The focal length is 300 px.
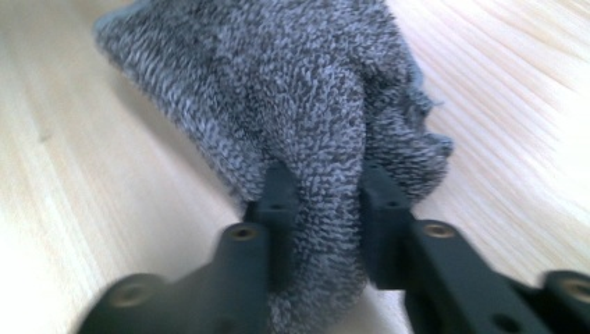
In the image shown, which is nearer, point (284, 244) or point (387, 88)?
point (284, 244)

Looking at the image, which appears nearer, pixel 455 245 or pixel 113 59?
pixel 455 245

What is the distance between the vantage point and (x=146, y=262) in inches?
4.34

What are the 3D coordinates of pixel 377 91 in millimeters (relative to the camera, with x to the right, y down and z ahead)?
(26, -24, 94)

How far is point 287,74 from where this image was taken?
0.312 feet

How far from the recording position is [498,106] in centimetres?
13.6

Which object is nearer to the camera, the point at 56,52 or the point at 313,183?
the point at 313,183

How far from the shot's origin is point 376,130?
0.095 meters

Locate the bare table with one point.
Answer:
(84, 209)

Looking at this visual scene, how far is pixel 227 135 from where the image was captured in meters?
0.100

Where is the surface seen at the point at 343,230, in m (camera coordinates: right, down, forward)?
(0.013, 0.018, 0.083)

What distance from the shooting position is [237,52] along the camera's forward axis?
0.332 feet

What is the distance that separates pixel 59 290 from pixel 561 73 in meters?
0.231

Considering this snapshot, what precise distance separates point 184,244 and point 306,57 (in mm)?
80

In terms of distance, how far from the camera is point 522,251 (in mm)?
111

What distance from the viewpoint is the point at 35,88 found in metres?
0.143

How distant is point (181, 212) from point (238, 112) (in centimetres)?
4.7

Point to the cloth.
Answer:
[306,105]
